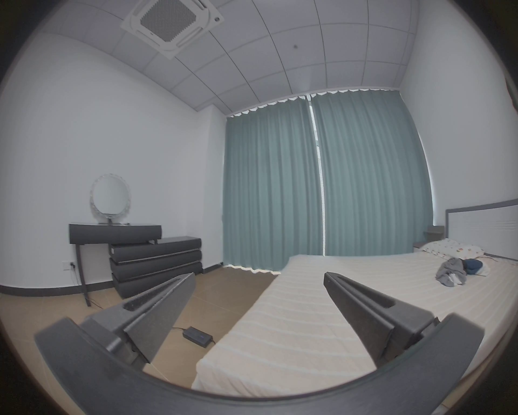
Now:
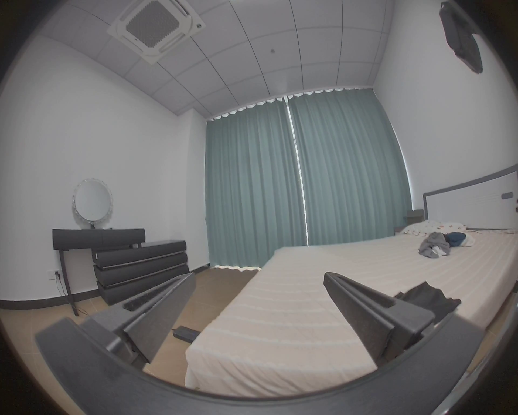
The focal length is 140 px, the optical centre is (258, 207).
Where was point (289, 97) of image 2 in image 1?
[312, 96]
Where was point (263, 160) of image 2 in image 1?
[283, 162]
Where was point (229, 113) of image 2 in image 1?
[249, 111]
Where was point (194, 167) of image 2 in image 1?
[212, 165]
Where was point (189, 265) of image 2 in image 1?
[203, 263]
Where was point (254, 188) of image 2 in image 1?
[273, 190]
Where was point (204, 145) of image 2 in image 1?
[223, 142]
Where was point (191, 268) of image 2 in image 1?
[204, 266]
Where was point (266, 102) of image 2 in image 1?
[288, 100]
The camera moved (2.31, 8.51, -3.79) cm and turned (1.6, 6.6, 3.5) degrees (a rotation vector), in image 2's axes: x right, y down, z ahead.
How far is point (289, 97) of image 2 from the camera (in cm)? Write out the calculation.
Same point in image 1: (312, 96)
Lens distortion: too large to triangulate
Depth by eye ≈ 205.1 cm
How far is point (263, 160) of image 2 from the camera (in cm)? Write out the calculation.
Same point in image 1: (283, 162)
Lens distortion: small
With the camera's turn undone = (283, 162) rotated by (-1.6, -6.6, -3.5) degrees = (264, 166)
Shift in y = 166 − 160 = 6 px, too small to triangulate
Depth by eye ≈ 211.9 cm
